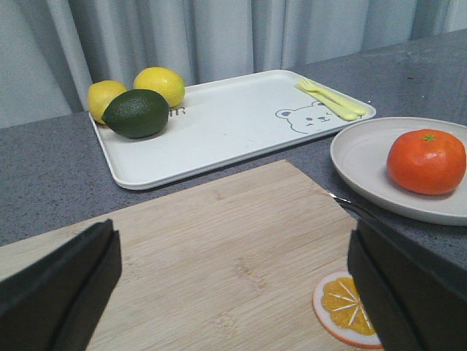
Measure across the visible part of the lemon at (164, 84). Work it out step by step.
Physical span ~ 7.5 cm
Edge pixels: (140, 72), (184, 95)
Span in the image = sqrt((184 - 140)**2 + (95 - 72)**2) = 50 px
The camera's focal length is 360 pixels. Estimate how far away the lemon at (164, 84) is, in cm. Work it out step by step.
Distance from the camera = focal length * physical span / span in the image = 360 * 7.5 / 50 = 54.0 cm
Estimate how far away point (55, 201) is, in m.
0.384
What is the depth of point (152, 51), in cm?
65.5
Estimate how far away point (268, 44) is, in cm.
72.5
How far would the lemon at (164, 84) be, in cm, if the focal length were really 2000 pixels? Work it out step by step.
Distance from the camera = focal length * physical span / span in the image = 2000 * 7.5 / 50 = 300.0 cm
